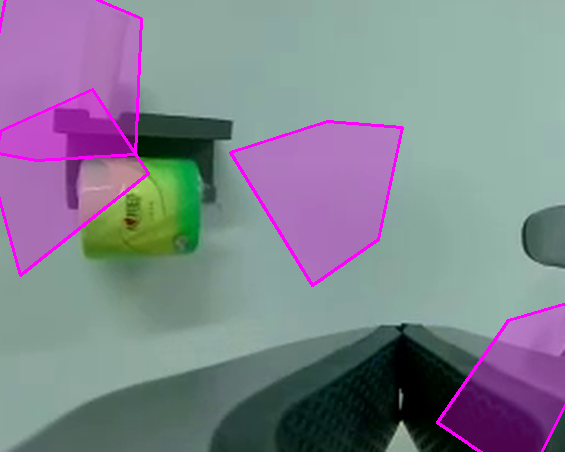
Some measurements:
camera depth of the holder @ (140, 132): 12.1 inches
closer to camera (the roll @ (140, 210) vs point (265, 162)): the roll @ (140, 210)
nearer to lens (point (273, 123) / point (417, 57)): point (273, 123)
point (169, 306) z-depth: 17.5 inches
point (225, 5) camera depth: 15.1 inches
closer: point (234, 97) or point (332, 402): point (332, 402)
